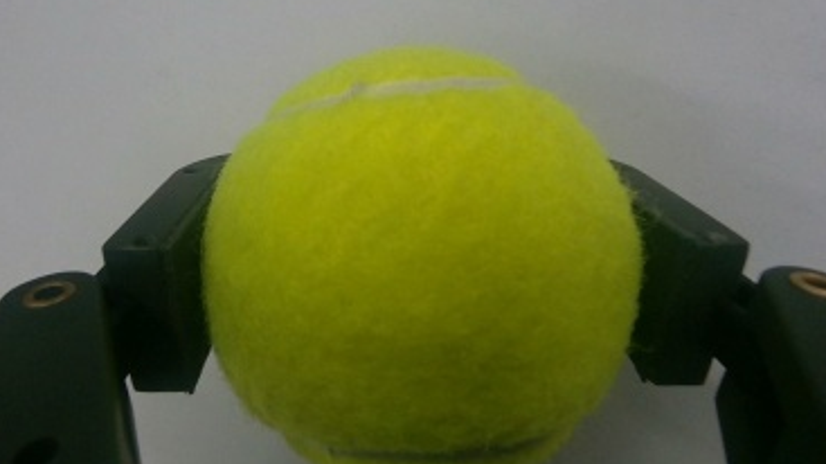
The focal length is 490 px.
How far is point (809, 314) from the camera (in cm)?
6.2
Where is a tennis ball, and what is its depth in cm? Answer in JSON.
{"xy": [424, 253], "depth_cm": 5.9}
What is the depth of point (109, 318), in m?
0.069
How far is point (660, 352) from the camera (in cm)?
7.5
